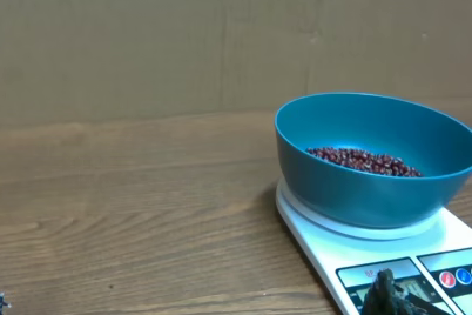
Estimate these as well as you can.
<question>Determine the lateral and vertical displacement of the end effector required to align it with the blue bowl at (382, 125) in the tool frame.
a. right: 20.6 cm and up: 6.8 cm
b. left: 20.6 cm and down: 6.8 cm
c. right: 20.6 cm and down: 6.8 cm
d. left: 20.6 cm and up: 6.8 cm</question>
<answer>c</answer>
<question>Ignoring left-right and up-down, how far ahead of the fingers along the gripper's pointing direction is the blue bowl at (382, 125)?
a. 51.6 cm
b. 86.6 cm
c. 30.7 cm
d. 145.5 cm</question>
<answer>c</answer>
